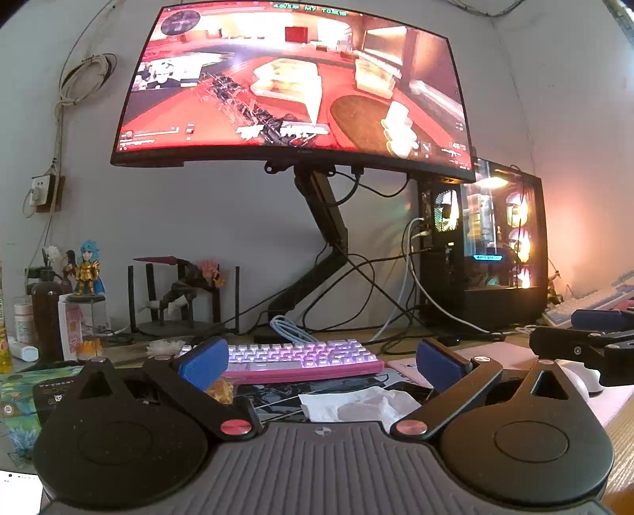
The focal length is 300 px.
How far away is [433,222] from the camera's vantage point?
29.66 inches

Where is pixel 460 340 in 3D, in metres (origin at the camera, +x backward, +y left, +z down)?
(-0.599, -0.300, 0.153)

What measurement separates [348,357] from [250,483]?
408mm

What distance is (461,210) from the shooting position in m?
0.643

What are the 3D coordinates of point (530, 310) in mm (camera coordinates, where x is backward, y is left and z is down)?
(-686, -579, 108)

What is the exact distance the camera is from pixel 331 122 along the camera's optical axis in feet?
1.352

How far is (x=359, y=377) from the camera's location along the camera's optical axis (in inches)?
16.42

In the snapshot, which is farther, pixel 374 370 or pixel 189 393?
pixel 374 370

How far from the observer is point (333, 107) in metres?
0.412

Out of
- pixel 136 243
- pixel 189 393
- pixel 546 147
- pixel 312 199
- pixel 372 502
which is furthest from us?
pixel 546 147

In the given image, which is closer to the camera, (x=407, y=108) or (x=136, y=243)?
(x=407, y=108)

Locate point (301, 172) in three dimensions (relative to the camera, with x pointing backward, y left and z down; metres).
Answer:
(-0.534, 0.046, -0.186)

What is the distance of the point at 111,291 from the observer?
62.0cm

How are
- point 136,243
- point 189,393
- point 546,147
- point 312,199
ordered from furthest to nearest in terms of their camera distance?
point 546,147 → point 136,243 → point 312,199 → point 189,393

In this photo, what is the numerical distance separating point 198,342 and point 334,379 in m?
0.290

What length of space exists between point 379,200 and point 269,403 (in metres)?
0.635

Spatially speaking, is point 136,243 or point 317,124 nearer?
point 317,124

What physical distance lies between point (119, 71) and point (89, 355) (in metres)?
0.854

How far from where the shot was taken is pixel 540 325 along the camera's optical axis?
2.111ft

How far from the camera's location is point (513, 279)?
742 mm

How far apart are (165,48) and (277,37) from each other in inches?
7.92

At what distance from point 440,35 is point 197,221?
72.9cm

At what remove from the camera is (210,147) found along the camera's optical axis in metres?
0.378
